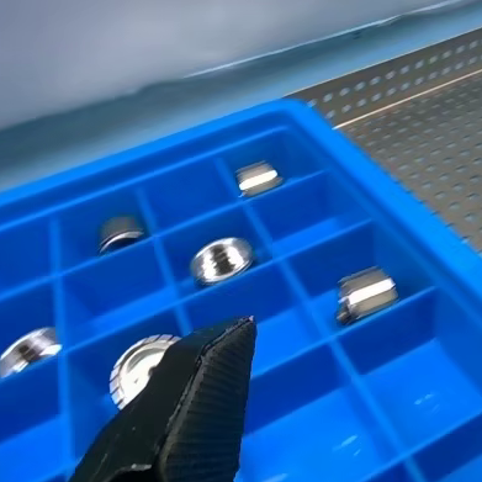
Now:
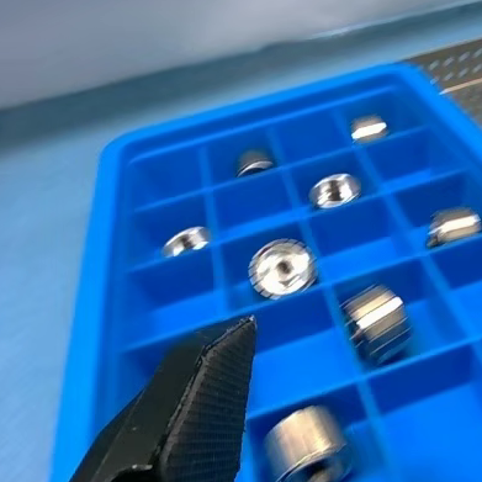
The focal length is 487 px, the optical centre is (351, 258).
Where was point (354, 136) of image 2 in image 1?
[242, 187]
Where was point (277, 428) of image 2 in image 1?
out of view
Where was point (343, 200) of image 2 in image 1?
[232, 271]
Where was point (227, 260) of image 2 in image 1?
[80, 372]
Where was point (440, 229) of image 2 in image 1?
[351, 300]
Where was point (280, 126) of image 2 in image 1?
[151, 184]
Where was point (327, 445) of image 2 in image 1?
out of view
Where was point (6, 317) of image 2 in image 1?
out of view
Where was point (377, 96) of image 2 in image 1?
[266, 139]
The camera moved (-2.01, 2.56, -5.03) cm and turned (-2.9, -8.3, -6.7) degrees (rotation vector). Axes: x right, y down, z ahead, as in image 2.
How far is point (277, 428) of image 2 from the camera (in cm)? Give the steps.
Same point in image 1: out of view, so can't triangulate
Depth by eye ≈ 19.9 cm
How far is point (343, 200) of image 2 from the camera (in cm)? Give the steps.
Same point in image 1: (232, 271)
Lens distortion: small
Corrected for the turn = (232, 271) rotated by (2.9, 8.3, 6.7) degrees = (305, 237)
Parallax in x = 305 - 343 = -38 px
Pixels from centre = 305 - 351 = -46 px
Depth = (focal length * move right - pixels from centre * move ahead) / parallax = (487 * (-2.01) - (-46) * (-5.03)) / (-38) = (-978.87 - 231.38) / (-38) = -1210.25 / (-38) = 31.8 cm
